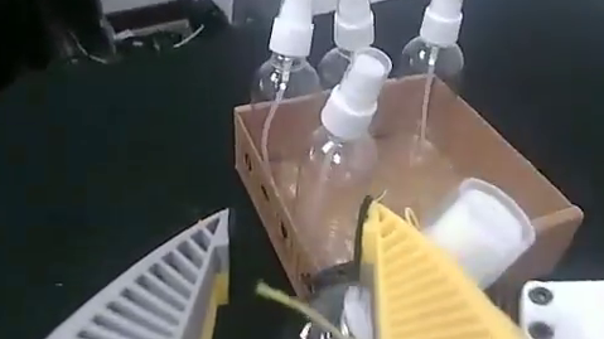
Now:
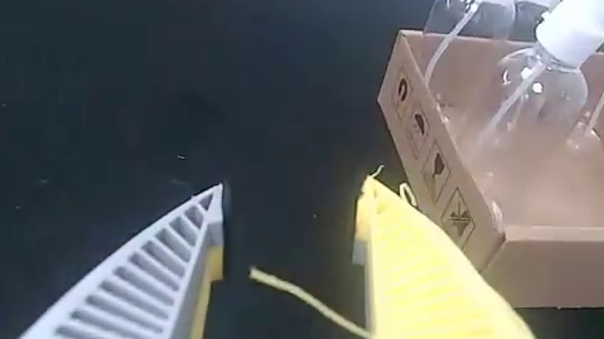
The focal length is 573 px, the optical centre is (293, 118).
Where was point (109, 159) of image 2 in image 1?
out of view
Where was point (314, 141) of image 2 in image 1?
[185, 224]
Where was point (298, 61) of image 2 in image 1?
[160, 142]
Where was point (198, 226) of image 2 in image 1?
on the gripper
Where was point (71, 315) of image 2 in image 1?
on the gripper
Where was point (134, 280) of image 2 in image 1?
on the gripper
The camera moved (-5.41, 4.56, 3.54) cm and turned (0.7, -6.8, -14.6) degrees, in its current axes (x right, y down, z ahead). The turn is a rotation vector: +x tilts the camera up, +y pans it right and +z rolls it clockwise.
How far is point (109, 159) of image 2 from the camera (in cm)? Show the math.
In image 1: out of view, so can't triangulate
Estimated depth ≈ 29.9 cm
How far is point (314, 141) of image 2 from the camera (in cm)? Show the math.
In image 1: (185, 224)
Lens distortion: small
Without the rotation = (185, 224) rotated by (-0.7, 6.8, 14.6) degrees = (230, 208)
Parallax in x = 230 - 314 = -84 px
Pixels from centre = 230 - 293 = -63 px
Depth = (focal length * move right - pixels from centre * move ahead) / parallax = (573 * (-5.41) - (-63) * 3.54) / (-84) = (-3099.93 - (-223.02)) / (-84) = -2876.91 / (-84) = 34.2 cm
